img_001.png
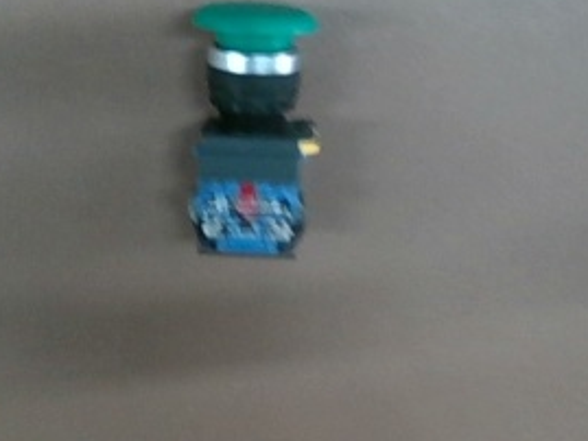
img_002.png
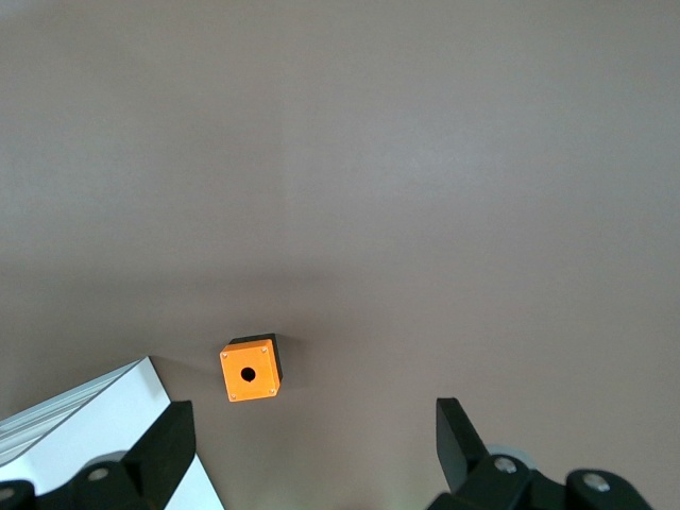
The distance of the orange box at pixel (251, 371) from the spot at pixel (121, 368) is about 228 mm.
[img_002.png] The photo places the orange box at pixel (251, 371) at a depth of 614 mm.
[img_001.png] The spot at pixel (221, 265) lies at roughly 307 mm from the camera.
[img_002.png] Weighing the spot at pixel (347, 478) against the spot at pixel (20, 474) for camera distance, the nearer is the spot at pixel (20, 474).
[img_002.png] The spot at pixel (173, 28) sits 603 mm from the camera.
